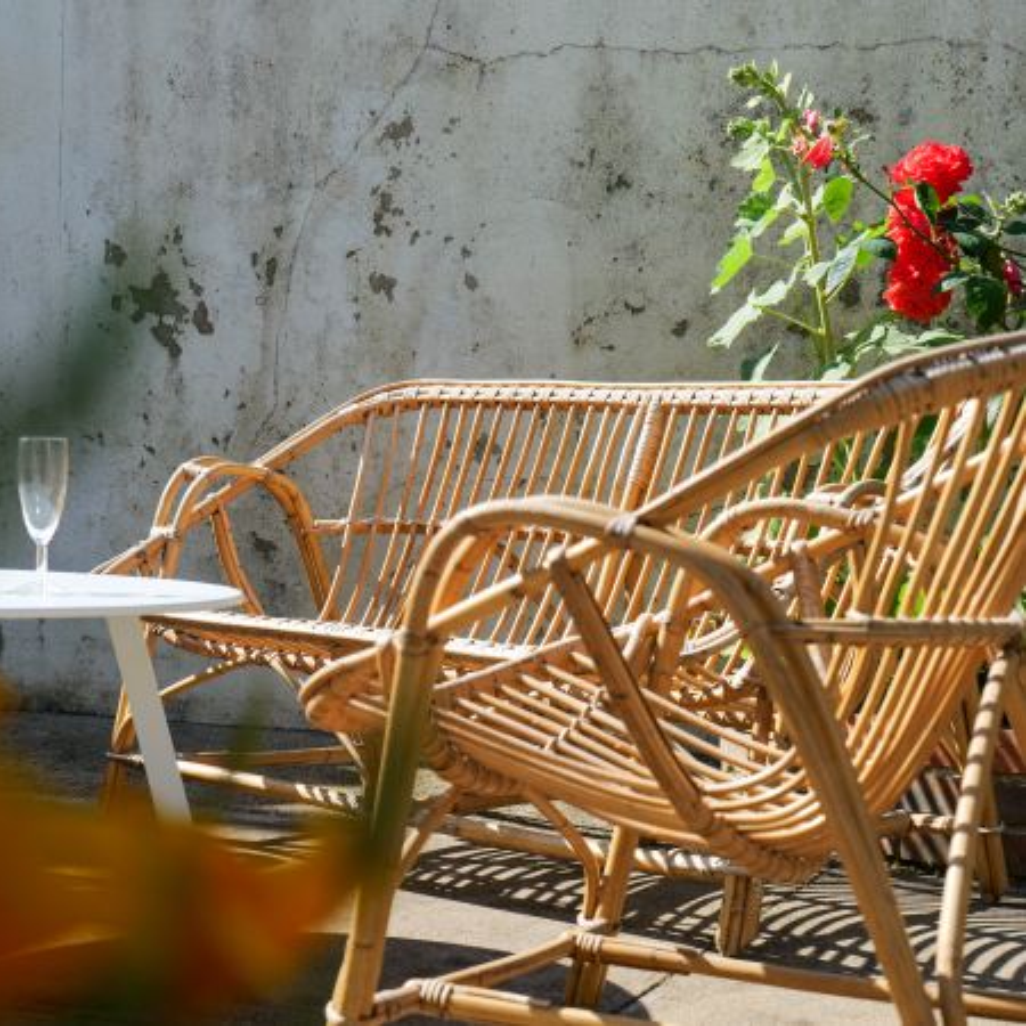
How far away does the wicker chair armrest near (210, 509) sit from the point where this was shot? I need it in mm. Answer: Roughly 4448 millimeters from the viewpoint.
